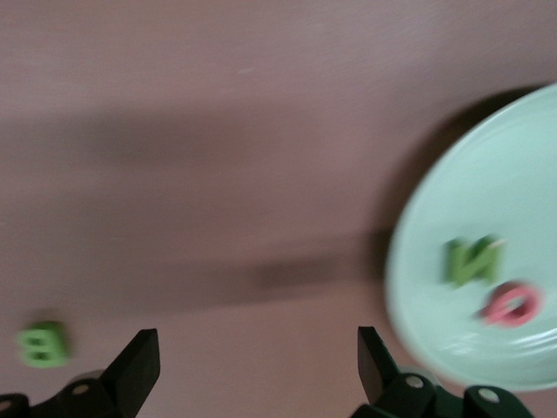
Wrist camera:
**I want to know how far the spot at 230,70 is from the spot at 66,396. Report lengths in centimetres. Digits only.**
15

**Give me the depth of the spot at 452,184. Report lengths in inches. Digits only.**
8

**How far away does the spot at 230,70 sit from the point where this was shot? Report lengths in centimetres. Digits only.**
18

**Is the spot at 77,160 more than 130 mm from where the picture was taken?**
yes

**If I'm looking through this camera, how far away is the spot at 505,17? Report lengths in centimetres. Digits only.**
17

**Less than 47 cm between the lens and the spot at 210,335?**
yes

